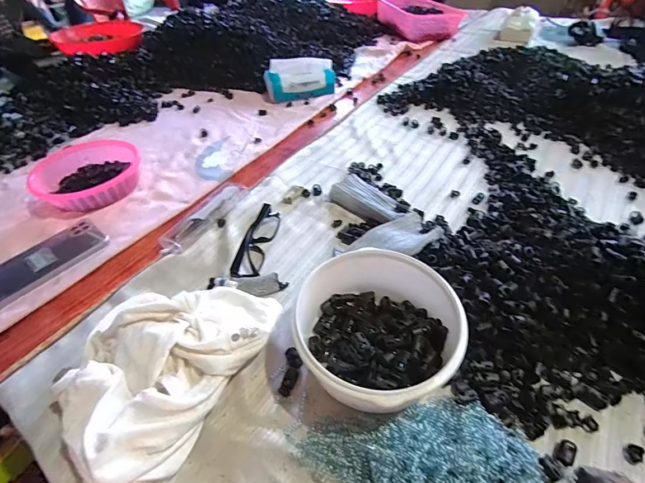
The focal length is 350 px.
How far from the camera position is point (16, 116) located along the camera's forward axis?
828 mm

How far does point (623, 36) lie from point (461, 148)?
78.6cm

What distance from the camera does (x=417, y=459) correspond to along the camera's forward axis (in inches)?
11.46

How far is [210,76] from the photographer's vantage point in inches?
37.66

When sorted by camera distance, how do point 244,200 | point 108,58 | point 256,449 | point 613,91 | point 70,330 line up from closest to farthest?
point 256,449, point 70,330, point 244,200, point 613,91, point 108,58

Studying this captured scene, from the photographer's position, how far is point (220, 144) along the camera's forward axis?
72.2cm

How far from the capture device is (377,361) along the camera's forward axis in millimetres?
343

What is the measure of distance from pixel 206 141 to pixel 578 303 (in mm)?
697

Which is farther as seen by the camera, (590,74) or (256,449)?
(590,74)

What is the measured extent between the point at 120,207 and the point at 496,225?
59.5 centimetres

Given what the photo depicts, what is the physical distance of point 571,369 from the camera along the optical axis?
357 mm

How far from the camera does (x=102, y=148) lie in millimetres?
679

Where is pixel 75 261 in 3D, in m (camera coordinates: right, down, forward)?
(-0.354, 0.029, 0.495)

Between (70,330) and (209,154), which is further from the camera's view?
(209,154)

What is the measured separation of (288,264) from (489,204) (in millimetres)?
323

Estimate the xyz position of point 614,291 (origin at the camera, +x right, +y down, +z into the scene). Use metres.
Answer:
(0.309, 0.053, 0.366)

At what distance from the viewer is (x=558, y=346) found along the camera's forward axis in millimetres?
367

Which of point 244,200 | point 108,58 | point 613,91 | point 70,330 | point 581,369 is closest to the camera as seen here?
point 581,369

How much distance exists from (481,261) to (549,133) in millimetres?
432

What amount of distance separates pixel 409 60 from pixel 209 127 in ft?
2.052

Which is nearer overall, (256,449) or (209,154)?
(256,449)

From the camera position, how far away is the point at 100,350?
368mm

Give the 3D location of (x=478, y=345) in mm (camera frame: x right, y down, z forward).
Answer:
(164, 109, 361)
